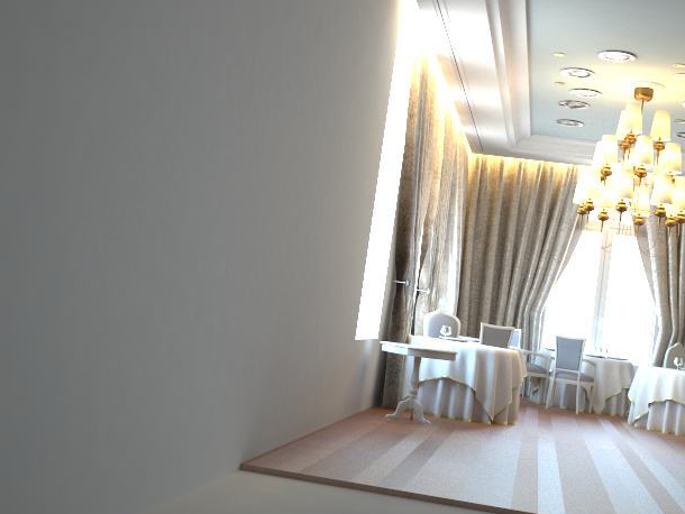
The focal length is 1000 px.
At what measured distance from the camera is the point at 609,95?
13.0 metres

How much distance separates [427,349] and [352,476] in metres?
3.77

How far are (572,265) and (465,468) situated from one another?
16916mm

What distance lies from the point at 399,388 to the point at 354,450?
3.80 meters

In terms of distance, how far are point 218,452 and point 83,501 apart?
176 cm

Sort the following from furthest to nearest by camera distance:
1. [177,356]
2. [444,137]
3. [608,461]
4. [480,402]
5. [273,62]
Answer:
[444,137]
[480,402]
[608,461]
[273,62]
[177,356]

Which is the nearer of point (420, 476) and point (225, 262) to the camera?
point (225, 262)

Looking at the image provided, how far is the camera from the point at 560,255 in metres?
17.0

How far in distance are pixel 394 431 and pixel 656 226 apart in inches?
361

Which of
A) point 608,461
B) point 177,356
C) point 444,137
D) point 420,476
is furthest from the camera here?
point 444,137

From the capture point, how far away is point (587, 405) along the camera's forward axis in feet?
50.3

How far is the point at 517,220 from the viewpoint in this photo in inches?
680

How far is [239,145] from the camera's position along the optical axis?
5.53 m

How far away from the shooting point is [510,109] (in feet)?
45.2

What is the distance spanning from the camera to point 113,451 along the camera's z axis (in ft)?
14.6

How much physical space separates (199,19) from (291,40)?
1.61 meters

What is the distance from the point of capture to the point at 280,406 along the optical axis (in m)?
7.22

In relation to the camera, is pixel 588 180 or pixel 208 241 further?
pixel 588 180

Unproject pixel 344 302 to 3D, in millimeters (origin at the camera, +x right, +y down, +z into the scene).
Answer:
(18, 406, 9022)

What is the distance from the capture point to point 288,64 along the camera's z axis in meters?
6.23

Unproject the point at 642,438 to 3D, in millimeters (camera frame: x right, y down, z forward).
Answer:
(3632, 2188, 12057)

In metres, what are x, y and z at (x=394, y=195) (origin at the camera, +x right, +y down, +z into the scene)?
(0.59, -0.69, 11.24)

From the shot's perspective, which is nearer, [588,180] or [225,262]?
[225,262]
